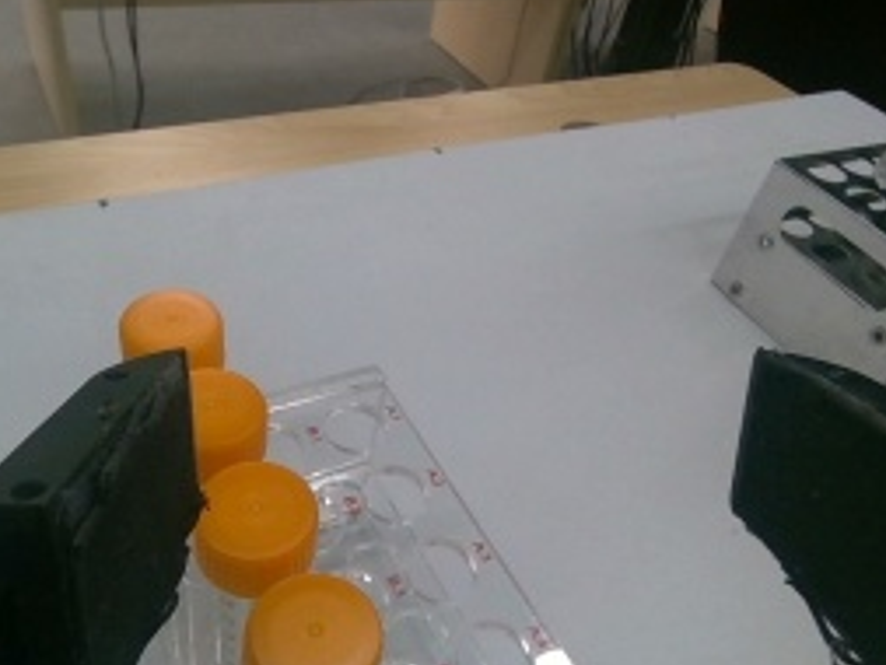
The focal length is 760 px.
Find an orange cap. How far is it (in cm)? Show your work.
Pixel: (313, 631)
Opposite edges: (246, 652), (379, 652)
Size in pixels = 379 - 246 = 133 px
Real size ≈ 1.9 cm
Distance from the camera = focal length * real size / size in pixels = 760 * 1.9 / 133 = 10.9 cm
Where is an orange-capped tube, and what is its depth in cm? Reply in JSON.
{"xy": [232, 411], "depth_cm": 13.9}
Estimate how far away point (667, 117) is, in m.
0.591
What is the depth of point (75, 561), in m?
0.066
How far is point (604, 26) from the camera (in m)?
1.850
